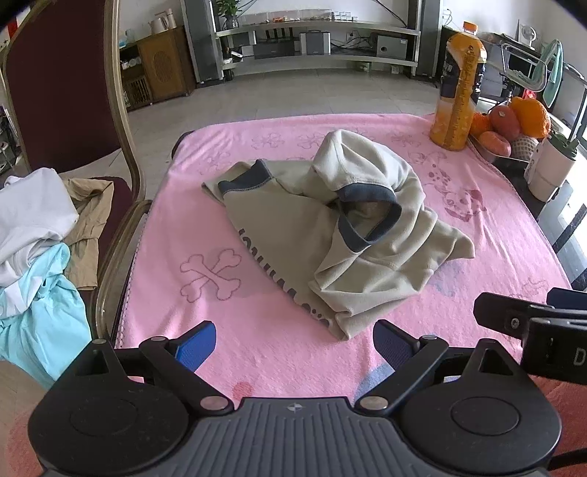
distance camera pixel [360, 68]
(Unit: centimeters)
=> ~187.8 centimeters
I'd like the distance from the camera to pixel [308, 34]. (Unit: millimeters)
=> ~1569 millimeters
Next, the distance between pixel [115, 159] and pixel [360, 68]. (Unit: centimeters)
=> ~202.0 centimeters
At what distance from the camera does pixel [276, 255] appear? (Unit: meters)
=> ~0.341 meters
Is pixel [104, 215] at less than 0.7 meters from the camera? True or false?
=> True
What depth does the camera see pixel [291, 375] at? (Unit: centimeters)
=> ~25.7 centimeters
